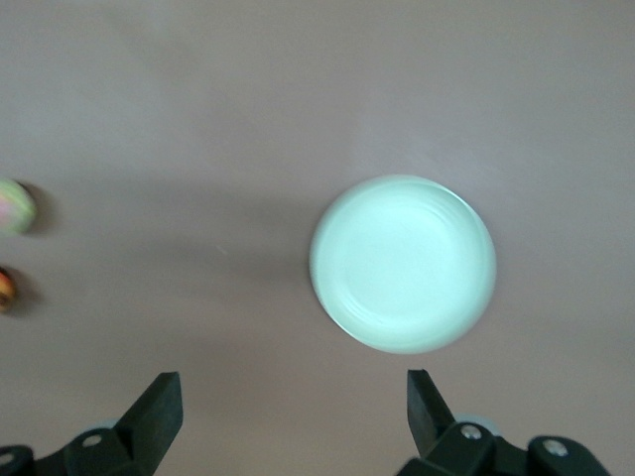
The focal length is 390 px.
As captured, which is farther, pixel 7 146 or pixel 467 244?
pixel 7 146

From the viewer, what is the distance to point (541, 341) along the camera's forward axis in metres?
0.505

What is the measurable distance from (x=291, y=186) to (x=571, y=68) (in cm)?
37.1

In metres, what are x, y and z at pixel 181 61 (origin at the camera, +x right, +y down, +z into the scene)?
(-0.182, -0.233, 0.499)

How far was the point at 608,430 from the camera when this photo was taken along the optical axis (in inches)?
20.11

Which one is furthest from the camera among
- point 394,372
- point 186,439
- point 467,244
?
point 186,439

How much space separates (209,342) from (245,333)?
0.055 m

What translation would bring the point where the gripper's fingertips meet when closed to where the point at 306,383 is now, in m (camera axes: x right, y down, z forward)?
(-0.009, 0.144, 0.378)

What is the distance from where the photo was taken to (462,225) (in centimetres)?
48.4

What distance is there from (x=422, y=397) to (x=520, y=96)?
461mm

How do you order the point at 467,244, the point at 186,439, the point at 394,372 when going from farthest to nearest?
the point at 186,439 → the point at 394,372 → the point at 467,244

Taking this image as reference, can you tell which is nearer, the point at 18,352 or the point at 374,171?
the point at 374,171

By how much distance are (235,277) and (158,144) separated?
8.21 inches

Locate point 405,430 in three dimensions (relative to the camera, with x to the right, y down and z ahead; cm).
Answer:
(12.0, 26.9, 53.7)

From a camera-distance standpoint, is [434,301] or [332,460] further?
[332,460]

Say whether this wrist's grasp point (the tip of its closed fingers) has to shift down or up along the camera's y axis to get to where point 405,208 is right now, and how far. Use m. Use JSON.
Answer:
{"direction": "up", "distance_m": 0.099}

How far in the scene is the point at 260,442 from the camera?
1.835ft

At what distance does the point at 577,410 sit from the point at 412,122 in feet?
1.453

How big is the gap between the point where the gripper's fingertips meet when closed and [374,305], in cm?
35.9

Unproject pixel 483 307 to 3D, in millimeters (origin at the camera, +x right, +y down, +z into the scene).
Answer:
(216, 90, 505)

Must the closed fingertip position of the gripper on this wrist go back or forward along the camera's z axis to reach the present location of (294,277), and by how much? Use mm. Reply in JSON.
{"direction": "forward", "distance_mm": 360}

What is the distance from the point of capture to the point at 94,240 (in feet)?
1.786

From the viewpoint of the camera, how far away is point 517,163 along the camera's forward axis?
0.478 meters

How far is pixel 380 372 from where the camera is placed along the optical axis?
53.0cm

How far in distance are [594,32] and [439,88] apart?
18.7 cm

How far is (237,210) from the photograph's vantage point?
0.519m

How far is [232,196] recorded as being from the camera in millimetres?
518
